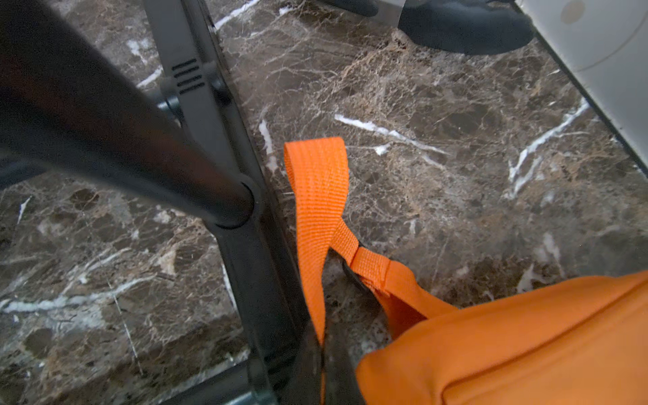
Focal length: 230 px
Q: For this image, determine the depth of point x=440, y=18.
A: That's 0.163 meters.
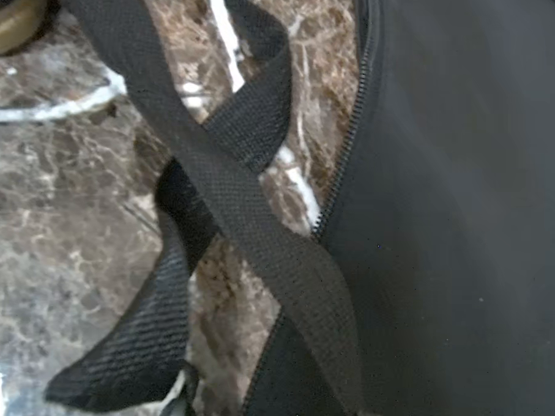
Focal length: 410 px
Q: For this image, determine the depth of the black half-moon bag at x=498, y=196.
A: That's 0.151 meters.
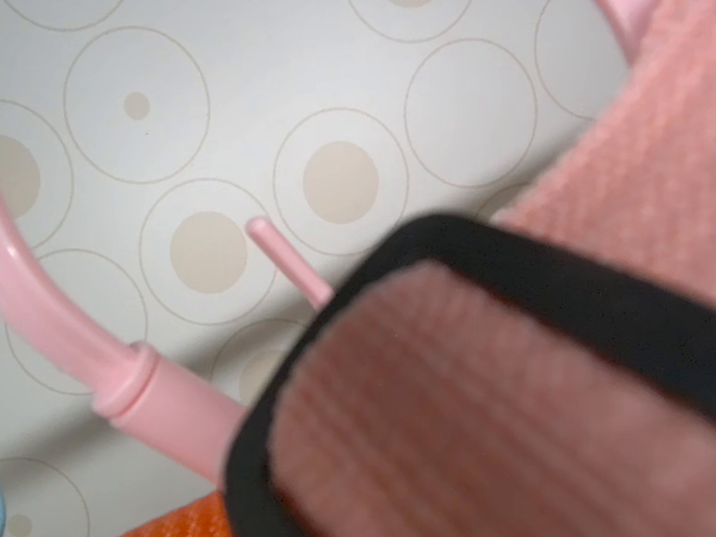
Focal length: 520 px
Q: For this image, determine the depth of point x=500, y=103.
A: That's 0.402 meters.
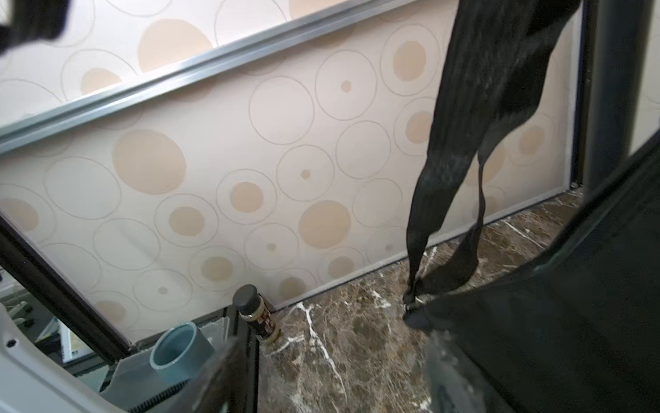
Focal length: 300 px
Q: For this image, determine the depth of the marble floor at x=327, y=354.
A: That's 0.488 meters.
